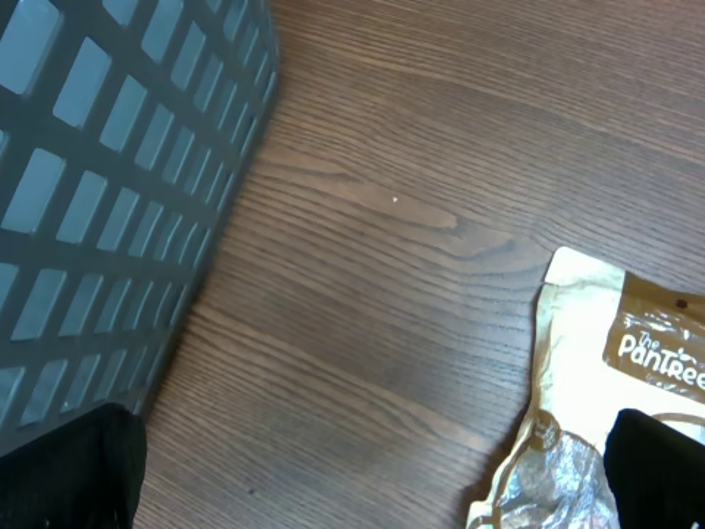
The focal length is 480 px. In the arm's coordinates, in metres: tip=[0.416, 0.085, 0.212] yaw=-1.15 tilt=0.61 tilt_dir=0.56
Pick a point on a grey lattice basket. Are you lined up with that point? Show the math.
Grey lattice basket: at (81, 105)
Going straight down, the gripper lands at: (395, 366)
Error right in the image ≈ -0.093 m
Error up in the image ≈ 0.090 m
Image right, in the arm's axes = (cos(yaw), sin(yaw)) = (cos(-1.15), sin(-1.15)) = (0.408, -0.913)
Image up, in the arm's axes = (-sin(yaw), cos(yaw)) = (0.913, 0.408)
Move = error right * image right + error up * image up = -0.093 * (0.408, -0.913) + 0.090 * (0.913, 0.408) = (0.044, 0.122) m
Target = tip + move = (0.416, 0.085) + (0.044, 0.122) = (0.460, 0.207) m
Distance to move = sqrt(0.044^2 + 0.122^2) = 0.130 m
Lined up (within 0.02 m)? 0.130 >= 0.02, so no
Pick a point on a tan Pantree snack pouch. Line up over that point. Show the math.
Tan Pantree snack pouch: at (652, 350)
Going straight down, the gripper lands at: (395, 366)
Error right in the image ≈ 0.149 m
Error up in the image ≈ 0.013 m
Image right, in the arm's axes = (cos(yaw), sin(yaw)) = (cos(-1.15), sin(-1.15)) = (0.408, -0.913)
Image up, in the arm's axes = (-sin(yaw), cos(yaw)) = (0.913, 0.408)
Move = error right * image right + error up * image up = 0.149 * (0.408, -0.913) + 0.013 * (0.913, 0.408) = (0.073, -0.131) m
Target = tip + move = (0.416, 0.085) + (0.073, -0.131) = (0.489, -0.046) m
Distance to move = sqrt(0.073^2 + (-0.131)^2) = 0.150 m
Lined up already (within 0.02 m)? 0.150 >= 0.02, so no
